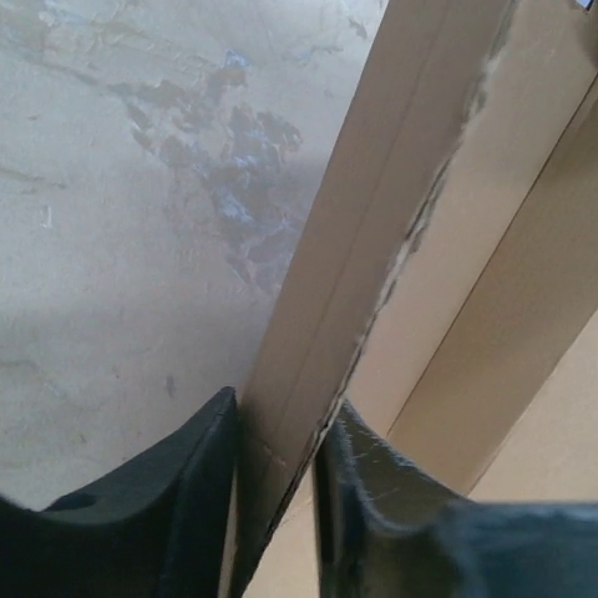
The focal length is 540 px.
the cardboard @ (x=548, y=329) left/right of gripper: Right.
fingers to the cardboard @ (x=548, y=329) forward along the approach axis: 8.2 cm.
